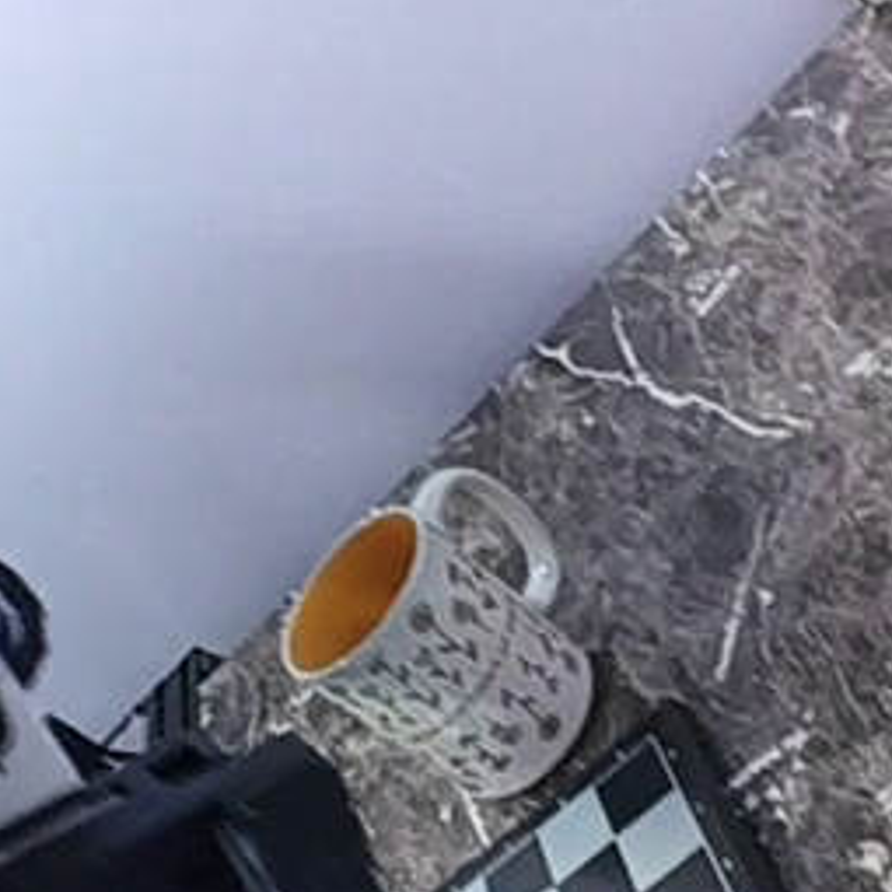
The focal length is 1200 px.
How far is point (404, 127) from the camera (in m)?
0.774
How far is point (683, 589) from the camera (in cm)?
53.3
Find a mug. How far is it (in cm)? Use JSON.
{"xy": [449, 659], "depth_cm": 48.9}
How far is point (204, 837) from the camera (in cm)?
18.7
